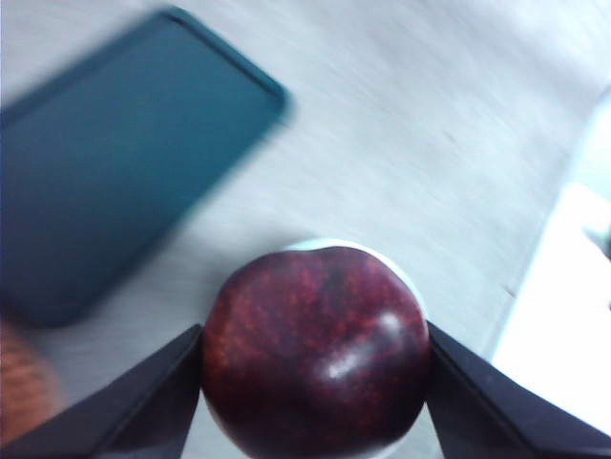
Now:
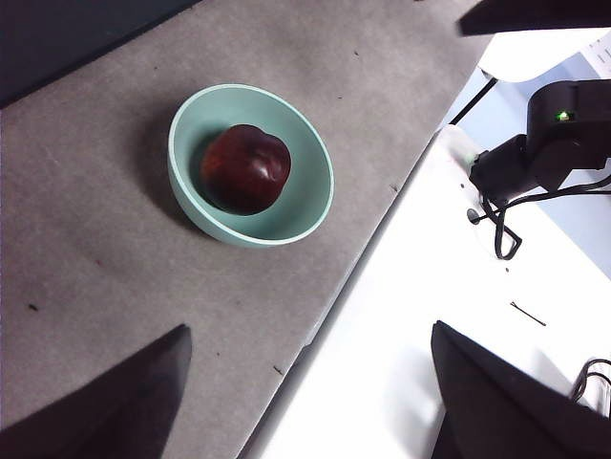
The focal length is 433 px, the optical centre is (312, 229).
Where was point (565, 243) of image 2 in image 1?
out of view
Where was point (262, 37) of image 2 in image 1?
[341, 151]
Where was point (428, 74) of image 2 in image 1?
[539, 133]
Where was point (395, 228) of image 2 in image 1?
[515, 344]
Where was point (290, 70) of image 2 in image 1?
[374, 178]
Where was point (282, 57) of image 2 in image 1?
[364, 167]
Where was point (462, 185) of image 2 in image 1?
[598, 268]
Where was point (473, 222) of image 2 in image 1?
out of view
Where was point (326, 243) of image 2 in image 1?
hidden
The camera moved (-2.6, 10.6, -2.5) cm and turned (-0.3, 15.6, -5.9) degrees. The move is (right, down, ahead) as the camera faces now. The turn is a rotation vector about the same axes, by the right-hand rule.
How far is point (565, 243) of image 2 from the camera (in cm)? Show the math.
Match in image 1: out of view, so can't triangulate
Depth by eye ≈ 56.7 cm
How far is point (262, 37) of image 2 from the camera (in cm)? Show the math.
Match in image 1: (341, 151)
Lens distortion: small
Corrected for the turn = (341, 151) rotated by (0.3, -15.6, 5.9) degrees = (230, 145)
Shift in y = 145 - 37 = 108 px
Pixels from centre = 145 - 229 = -84 px
Depth = (focal length × move down - pixels from centre × move ahead) / shift = (433 × 10.6 - (-84) × (-2.5)) / 108 = (4589.8 - 210) / 108 = 4379.8 / 108 = 40.6 cm
